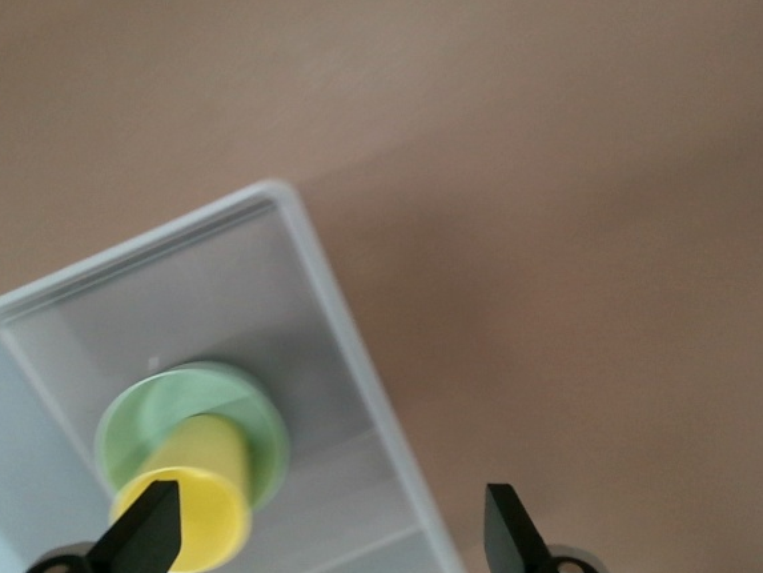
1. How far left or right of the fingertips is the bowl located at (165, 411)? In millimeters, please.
left by 129mm
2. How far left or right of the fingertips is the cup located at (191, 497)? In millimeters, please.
left by 81mm
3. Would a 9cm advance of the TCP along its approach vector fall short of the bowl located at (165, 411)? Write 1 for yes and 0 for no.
1
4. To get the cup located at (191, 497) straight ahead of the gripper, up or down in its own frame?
down
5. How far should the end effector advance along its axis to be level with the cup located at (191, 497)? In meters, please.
0.096m
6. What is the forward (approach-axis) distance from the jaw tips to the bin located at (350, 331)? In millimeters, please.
215mm
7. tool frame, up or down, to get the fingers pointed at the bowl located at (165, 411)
down
